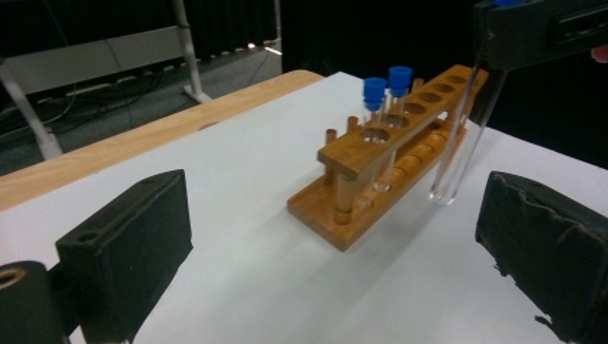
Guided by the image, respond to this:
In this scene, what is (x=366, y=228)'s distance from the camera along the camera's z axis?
26.9cm

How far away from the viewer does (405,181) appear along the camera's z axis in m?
0.307

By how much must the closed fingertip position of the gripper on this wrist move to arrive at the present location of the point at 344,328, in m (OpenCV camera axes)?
(0.018, 0.098, 0.095)

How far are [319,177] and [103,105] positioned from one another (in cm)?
182.1

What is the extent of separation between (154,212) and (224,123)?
13.79 inches

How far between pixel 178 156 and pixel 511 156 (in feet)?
1.258

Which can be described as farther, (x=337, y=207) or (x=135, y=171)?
(x=135, y=171)

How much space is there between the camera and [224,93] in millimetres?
1843

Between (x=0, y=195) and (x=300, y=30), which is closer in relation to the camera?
(x=0, y=195)

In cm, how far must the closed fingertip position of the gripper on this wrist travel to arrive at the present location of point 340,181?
12.2

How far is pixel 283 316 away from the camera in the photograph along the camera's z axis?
0.215 m

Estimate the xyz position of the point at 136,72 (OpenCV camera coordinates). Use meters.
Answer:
(-1.051, -0.632, 1.947)

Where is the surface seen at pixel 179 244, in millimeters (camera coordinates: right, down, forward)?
(-33, 19, 82)

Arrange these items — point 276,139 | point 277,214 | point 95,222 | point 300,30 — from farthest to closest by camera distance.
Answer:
point 300,30 → point 276,139 → point 277,214 → point 95,222

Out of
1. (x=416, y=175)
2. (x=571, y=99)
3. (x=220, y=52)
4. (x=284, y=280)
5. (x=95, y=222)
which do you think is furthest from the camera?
(x=220, y=52)

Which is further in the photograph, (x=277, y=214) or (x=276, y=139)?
(x=276, y=139)

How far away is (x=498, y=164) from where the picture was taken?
0.351 metres

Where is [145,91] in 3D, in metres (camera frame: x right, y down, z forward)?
(-0.948, -0.490, 1.853)

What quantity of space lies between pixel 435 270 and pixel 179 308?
193 millimetres

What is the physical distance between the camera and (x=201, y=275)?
23.7 centimetres

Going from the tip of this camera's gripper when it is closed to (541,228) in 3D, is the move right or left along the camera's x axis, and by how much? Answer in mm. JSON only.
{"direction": "right", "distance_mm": 43}

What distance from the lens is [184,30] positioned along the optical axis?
1.528 meters

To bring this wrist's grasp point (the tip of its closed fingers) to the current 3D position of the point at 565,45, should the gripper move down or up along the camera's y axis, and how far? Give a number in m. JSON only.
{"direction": "up", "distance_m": 0.056}

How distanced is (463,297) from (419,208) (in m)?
0.090

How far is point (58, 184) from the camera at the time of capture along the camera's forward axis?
0.343m

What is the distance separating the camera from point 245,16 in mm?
2233

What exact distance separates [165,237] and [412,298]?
0.661 feet
